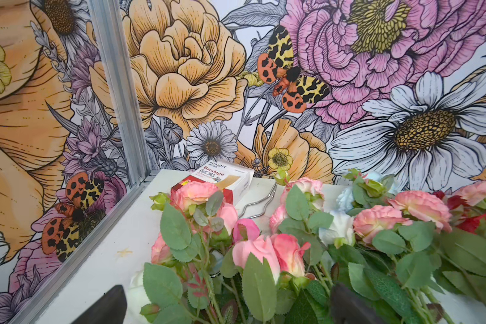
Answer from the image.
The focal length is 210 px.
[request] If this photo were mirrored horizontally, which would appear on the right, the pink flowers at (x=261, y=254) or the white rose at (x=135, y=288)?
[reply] the white rose
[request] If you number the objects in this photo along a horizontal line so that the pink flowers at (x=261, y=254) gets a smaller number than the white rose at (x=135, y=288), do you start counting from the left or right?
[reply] right
